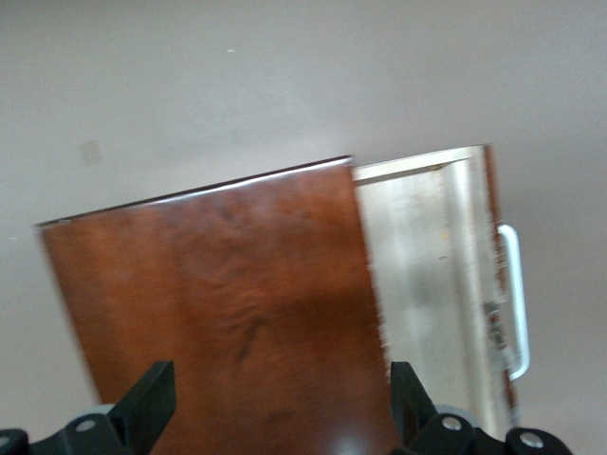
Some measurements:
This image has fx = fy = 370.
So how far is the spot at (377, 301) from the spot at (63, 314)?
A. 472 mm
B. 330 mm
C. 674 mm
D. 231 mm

A

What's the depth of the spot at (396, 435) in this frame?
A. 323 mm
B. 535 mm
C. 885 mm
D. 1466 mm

A

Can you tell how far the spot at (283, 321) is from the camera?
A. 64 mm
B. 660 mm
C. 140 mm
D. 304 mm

D

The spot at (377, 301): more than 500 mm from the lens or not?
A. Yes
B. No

B

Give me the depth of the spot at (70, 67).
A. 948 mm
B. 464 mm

B

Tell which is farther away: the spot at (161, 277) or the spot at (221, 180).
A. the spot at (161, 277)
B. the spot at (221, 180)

B

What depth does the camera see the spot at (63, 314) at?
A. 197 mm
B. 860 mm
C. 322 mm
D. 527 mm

D

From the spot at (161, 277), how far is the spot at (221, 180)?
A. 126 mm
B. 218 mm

B

